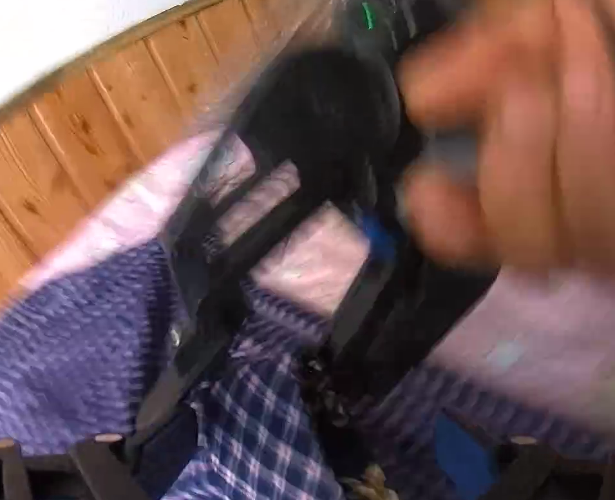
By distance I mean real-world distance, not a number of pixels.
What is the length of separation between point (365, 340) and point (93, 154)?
0.48 meters

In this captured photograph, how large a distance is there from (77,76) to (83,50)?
0.04 metres

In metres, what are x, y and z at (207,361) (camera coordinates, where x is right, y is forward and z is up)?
(-0.034, 0.157, -0.037)

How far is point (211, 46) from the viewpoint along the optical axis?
61.7 centimetres

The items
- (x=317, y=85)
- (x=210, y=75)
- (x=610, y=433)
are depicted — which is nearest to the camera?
(x=317, y=85)

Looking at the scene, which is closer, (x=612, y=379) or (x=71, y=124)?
(x=612, y=379)

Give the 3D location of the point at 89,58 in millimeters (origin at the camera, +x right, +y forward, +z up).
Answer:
(-258, 505, 235)

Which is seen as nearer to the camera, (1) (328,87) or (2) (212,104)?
(1) (328,87)

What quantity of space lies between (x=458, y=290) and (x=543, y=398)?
5.94 inches

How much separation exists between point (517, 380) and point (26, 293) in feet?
1.58

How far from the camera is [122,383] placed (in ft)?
1.13

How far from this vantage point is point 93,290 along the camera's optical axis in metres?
0.45

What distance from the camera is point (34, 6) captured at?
0.47m

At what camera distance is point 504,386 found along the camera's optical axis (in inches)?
10.45

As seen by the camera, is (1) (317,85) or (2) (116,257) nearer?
(1) (317,85)

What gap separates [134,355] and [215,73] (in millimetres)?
420

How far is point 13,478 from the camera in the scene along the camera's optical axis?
6.9 centimetres

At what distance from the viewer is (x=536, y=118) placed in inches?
3.63

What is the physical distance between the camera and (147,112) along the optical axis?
0.57m

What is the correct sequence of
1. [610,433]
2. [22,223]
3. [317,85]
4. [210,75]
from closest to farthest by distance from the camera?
[317,85] < [610,433] < [22,223] < [210,75]

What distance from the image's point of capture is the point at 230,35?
2.085 ft

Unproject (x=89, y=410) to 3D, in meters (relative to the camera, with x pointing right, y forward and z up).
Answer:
(-0.168, 0.329, -0.119)

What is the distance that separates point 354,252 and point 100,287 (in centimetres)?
25.1
